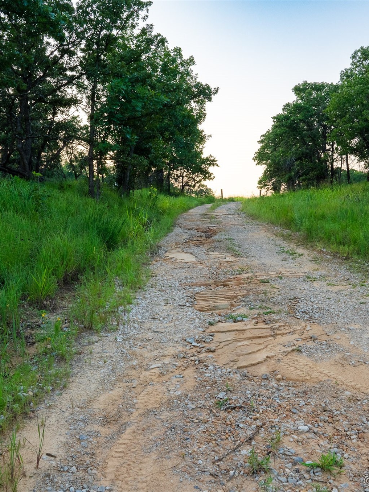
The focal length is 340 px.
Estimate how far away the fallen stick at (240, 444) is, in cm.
203.3
